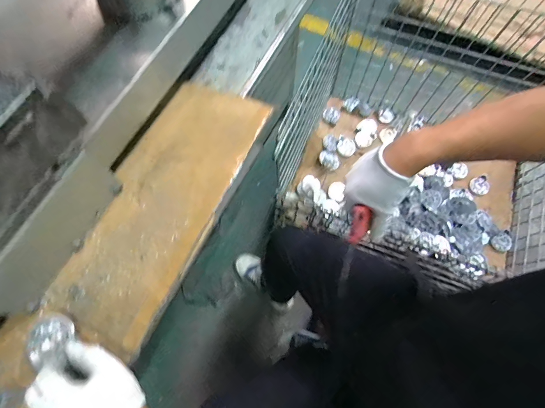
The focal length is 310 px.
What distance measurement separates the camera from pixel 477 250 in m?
1.00

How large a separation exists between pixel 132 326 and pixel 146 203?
0.17m

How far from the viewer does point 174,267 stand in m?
0.40

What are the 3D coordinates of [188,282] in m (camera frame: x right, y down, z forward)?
(-0.317, 0.297, 1.154)

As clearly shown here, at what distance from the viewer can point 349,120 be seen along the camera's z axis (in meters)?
1.21

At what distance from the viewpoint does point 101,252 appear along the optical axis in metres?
0.43

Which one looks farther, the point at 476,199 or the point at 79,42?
the point at 476,199

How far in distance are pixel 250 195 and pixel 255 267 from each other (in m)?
0.27

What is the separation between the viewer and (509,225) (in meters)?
1.08

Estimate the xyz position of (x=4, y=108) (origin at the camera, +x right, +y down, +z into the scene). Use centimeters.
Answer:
(-24.0, -8.6, 27.5)

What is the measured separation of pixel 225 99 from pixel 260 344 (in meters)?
0.87

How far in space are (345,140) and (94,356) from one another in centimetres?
101.0

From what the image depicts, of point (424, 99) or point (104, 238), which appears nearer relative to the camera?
point (104, 238)

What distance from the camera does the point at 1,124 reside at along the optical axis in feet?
0.90

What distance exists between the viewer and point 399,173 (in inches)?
14.80

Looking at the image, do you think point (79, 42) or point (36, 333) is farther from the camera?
point (79, 42)

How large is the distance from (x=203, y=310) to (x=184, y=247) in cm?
81.4

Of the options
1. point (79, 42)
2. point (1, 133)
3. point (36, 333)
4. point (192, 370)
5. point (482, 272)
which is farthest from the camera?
point (192, 370)

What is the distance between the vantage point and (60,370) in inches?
12.89

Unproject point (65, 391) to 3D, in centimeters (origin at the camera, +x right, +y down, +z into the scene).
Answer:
(-21.5, 19.6, 31.9)

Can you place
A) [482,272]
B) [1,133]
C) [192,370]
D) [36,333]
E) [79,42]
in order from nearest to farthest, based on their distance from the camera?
[1,133] → [36,333] → [79,42] → [482,272] → [192,370]

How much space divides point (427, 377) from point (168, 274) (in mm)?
435

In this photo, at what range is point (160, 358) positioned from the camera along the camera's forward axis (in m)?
1.02
